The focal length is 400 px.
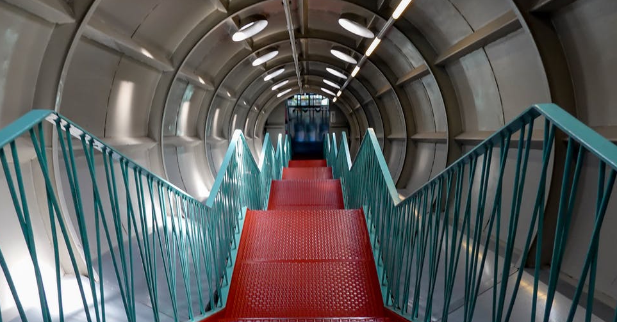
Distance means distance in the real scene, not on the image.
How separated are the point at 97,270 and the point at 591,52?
507cm

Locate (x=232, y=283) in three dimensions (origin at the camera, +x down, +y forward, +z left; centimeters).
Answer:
(118, 392, 74)

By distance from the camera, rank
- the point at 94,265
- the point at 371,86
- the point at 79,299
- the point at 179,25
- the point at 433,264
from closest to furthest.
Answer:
the point at 433,264
the point at 79,299
the point at 94,265
the point at 179,25
the point at 371,86

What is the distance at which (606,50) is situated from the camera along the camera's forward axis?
3.45m

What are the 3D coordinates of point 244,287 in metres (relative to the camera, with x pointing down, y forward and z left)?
(1.21, 3.88, 0.62)

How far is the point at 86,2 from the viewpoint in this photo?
3541mm

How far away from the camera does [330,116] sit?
23431 millimetres

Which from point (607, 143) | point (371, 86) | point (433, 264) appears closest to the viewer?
point (607, 143)

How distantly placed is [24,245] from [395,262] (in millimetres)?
3265

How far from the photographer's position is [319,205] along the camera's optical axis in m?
7.10

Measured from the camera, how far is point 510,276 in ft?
14.1

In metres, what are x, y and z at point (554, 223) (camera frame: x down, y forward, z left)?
(0.60, 4.03, -2.38)

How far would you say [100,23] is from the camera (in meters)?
4.27

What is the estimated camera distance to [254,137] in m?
20.2

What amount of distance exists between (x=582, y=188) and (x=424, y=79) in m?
4.70

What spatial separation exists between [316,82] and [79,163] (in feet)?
47.2

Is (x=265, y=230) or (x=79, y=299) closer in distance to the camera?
(x=79, y=299)

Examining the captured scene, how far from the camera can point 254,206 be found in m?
6.23

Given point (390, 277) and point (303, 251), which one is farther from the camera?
point (303, 251)

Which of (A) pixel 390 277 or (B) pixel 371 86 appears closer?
(A) pixel 390 277

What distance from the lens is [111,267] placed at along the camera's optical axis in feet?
14.5

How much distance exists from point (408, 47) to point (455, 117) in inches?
64.7

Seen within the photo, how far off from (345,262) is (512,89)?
3.01 meters
